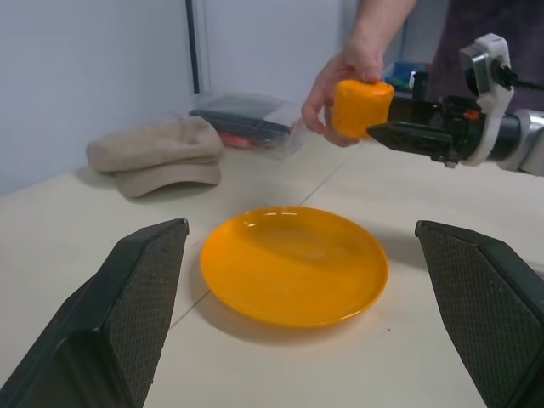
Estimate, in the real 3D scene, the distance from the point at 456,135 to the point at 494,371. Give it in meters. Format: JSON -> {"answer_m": 0.283}
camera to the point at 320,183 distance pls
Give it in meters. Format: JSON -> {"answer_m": 0.543}
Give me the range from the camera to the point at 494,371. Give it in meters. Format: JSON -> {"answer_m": 0.066}
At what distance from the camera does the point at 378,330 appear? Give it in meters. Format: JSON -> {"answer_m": 0.285}
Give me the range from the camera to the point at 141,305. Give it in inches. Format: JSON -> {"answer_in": 2.7}
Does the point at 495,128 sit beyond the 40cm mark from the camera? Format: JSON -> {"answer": false}
